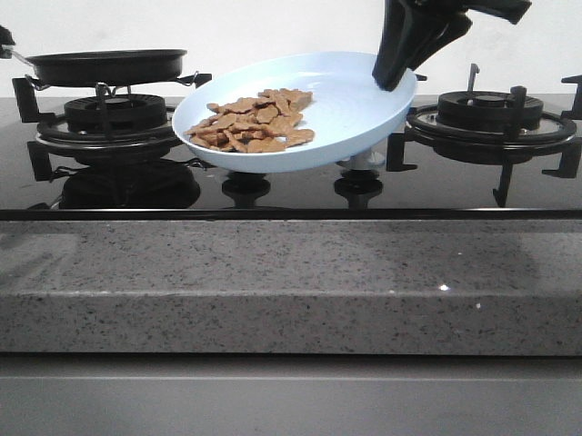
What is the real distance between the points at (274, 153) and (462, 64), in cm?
62.2
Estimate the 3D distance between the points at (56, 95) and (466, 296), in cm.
80.1
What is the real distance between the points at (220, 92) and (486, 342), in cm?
29.0
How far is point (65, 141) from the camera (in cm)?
46.1
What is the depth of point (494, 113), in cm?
46.8
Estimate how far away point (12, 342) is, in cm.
24.9
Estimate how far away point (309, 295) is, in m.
0.234
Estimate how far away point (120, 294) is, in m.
0.235
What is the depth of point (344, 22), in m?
0.739
